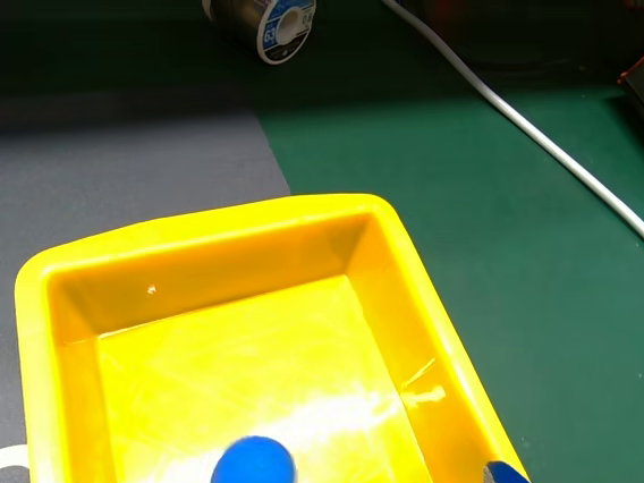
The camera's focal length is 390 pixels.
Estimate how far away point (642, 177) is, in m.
0.34
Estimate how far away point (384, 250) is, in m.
0.18
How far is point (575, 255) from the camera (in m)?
0.28
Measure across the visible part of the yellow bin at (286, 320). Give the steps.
True span ≈ 15.3 cm
Edge pixels: (22, 369), (473, 369)
Span in pixels = 473 - 22 = 451 px
